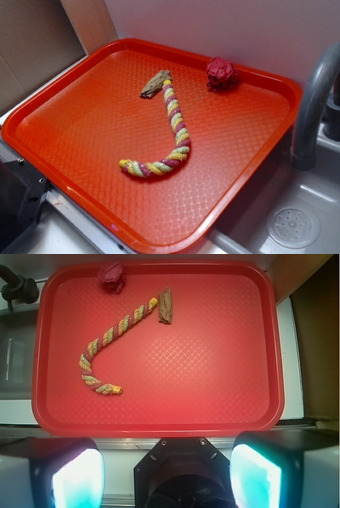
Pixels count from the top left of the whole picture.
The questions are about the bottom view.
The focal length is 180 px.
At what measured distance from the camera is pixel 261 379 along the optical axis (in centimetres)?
28.6

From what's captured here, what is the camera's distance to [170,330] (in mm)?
298

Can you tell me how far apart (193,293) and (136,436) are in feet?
0.86

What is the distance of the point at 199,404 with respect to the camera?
285mm

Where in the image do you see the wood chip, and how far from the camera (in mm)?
(165, 306), 287 mm

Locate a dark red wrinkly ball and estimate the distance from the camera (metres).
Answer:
(110,276), 0.277 metres

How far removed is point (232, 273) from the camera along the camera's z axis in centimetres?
30.3

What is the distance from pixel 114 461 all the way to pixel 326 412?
34.2cm

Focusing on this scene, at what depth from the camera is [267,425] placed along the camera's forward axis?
27.0cm

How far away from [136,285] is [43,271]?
18.8cm

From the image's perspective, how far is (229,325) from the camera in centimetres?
29.6

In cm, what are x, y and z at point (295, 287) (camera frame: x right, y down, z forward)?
(20.5, -14.8, 24.6)

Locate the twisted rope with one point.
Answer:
[108,336]

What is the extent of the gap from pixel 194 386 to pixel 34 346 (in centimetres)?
29.9

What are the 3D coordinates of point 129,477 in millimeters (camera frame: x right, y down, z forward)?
(-51, 153, 279)

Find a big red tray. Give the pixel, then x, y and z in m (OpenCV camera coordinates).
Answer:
(223, 386), at (0.101, 0.006, 0.286)

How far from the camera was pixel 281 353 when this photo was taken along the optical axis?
294 millimetres

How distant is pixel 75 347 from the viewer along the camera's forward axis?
300 millimetres
